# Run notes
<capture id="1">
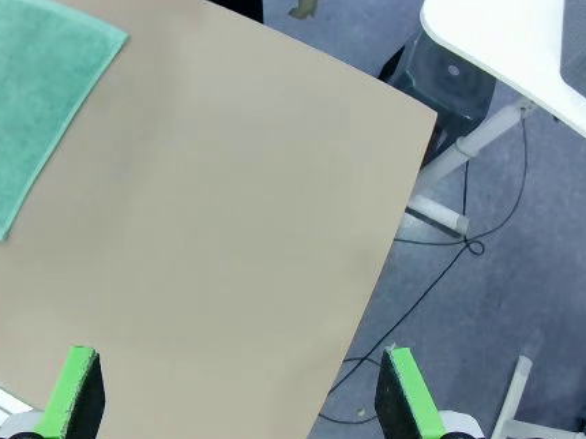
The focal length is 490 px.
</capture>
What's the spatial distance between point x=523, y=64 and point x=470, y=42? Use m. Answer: About 0.110 m
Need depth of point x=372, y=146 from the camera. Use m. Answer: About 0.667 m
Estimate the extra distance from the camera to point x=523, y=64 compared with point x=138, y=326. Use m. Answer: About 0.215 m
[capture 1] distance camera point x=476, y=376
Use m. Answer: About 1.553 m
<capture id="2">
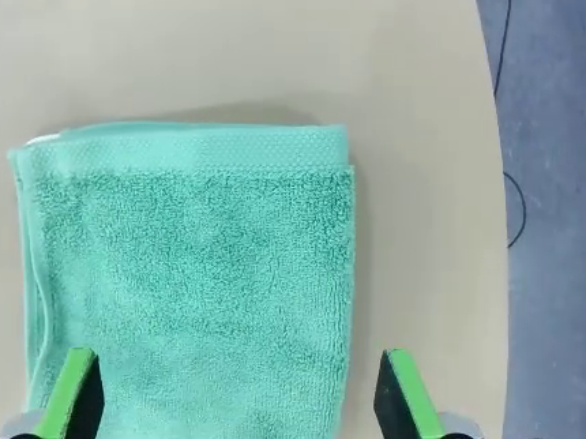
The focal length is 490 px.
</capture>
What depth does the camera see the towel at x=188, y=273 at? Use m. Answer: About 0.233 m
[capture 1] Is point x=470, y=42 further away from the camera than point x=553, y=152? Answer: No
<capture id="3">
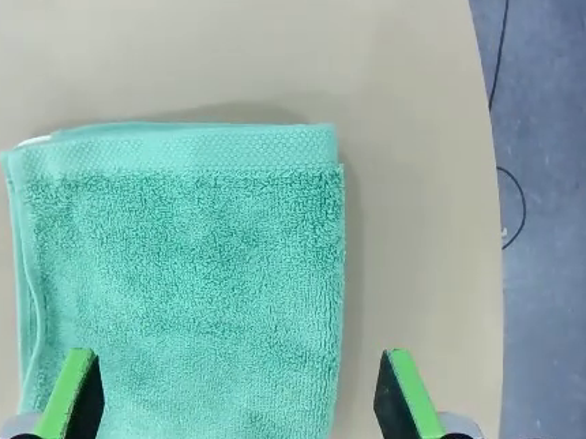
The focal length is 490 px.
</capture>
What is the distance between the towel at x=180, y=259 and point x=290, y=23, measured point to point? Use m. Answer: About 0.135 m
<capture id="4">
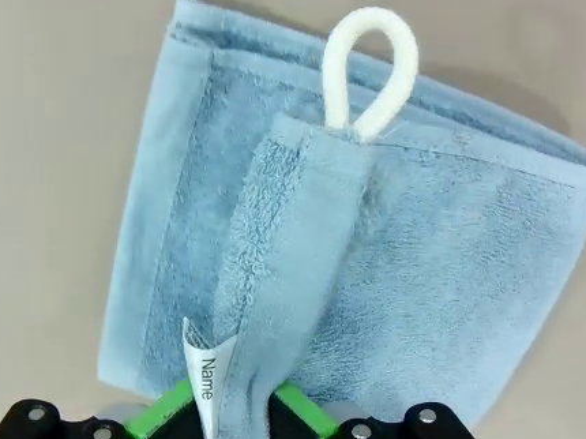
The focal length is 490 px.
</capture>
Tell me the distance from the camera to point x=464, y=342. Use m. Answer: About 0.193 m
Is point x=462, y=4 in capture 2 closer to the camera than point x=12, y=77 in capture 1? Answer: Yes
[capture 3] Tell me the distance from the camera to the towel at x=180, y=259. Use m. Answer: About 0.231 m
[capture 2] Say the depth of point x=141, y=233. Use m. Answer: About 0.232 m
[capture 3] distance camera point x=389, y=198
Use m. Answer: About 0.256 m
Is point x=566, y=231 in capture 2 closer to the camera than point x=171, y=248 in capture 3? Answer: No
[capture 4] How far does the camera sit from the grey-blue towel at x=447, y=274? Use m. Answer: About 0.184 m
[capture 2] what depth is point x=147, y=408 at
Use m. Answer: About 0.237 m
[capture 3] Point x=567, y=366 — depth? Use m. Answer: About 1.182 m
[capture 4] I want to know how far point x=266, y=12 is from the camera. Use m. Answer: About 0.156 m
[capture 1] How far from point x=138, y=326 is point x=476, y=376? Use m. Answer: About 1.351 m
